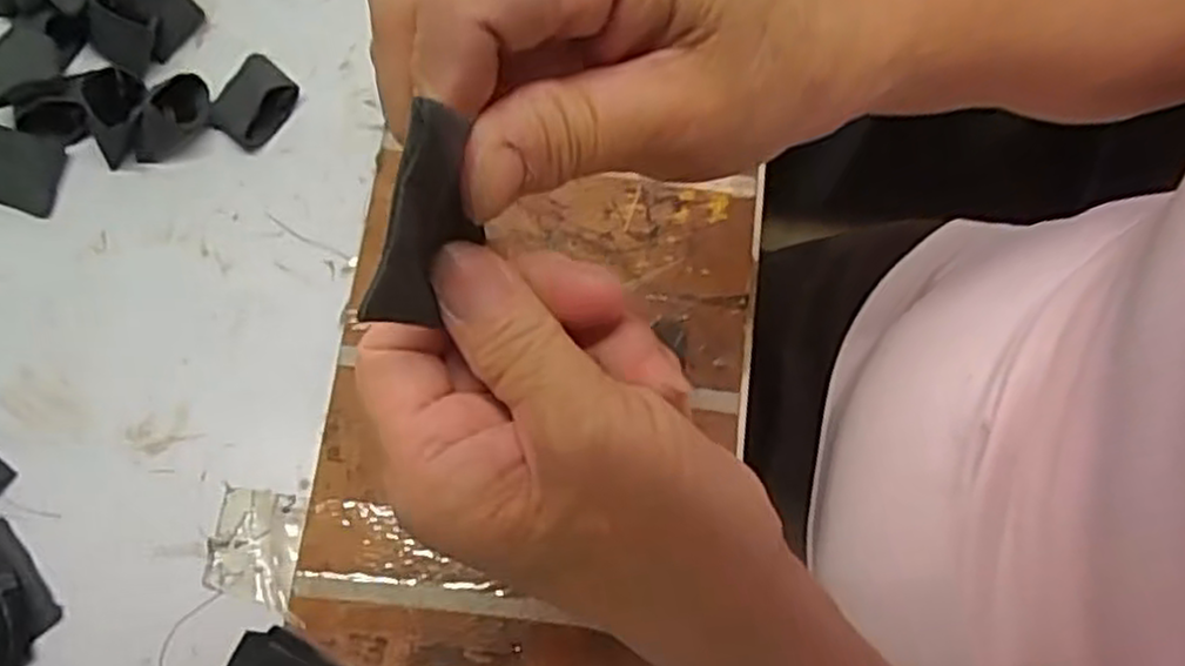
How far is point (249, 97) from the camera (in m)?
0.415
